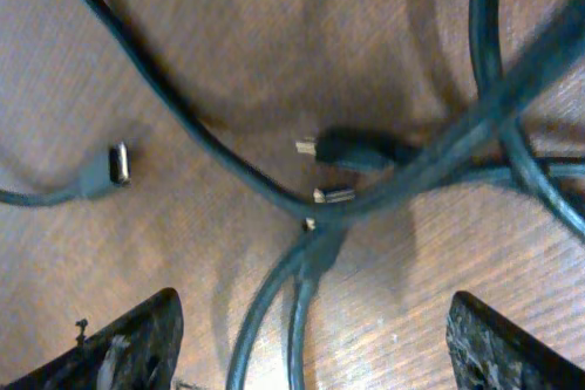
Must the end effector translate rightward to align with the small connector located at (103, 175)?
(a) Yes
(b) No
(b) No

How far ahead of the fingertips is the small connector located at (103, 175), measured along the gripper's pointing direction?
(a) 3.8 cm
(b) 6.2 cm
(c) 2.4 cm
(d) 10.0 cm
(b) 6.2 cm

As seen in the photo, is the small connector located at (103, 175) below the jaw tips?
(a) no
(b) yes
(a) no

